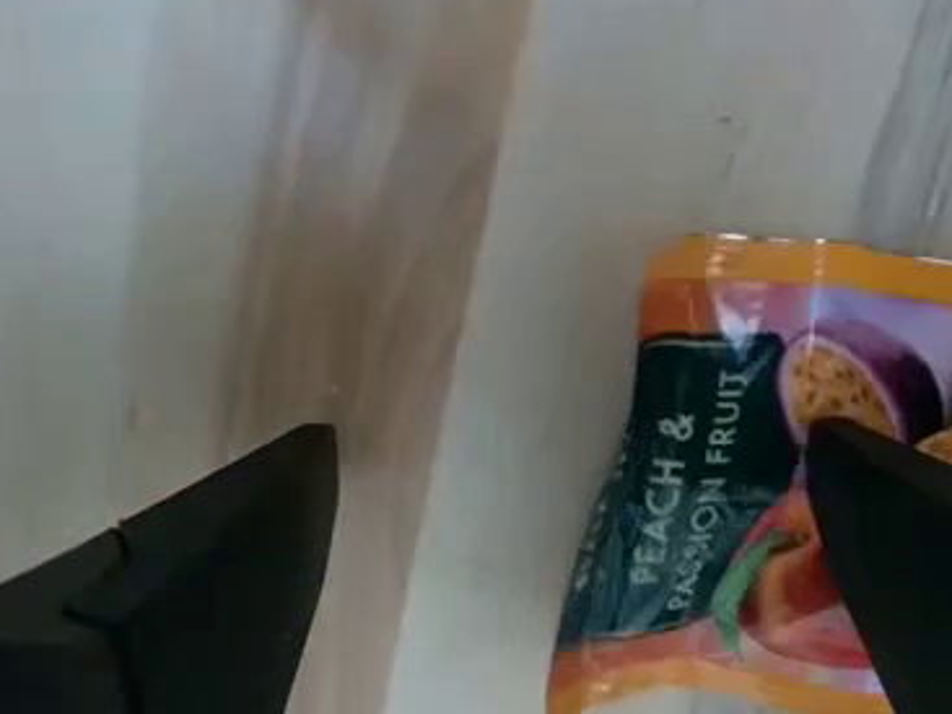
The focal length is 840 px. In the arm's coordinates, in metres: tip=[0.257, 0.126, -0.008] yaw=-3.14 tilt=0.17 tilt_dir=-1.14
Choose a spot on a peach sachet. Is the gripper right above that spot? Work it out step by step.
Peach sachet: pixel (706, 486)
Where the gripper would land: (580, 463)
Gap right in the image: about 0.016 m
Gap up in the image: about -0.002 m
Image right, in the arm's axes = (cos(yaw), sin(yaw)) = (cos(-3.14), sin(-3.14)) = (-1.000, -0.002)
Image up, in the arm's axes = (-sin(yaw), cos(yaw)) = (0.002, -1.000)
Move = gap right * image right + gap up * image up = 0.016 * (-1.000, -0.002) + (-0.002) * (0.002, -1.000) = (-0.016, 0.002) m
New position = tip + move = (0.257, 0.126) + (-0.016, 0.002) = (0.241, 0.128) m
Length of the move = sqrt((-0.016)^2 + 0.002^2) = 0.016 m
Lined up (within 0.02 m)? 0.016 < 0.02, so yes
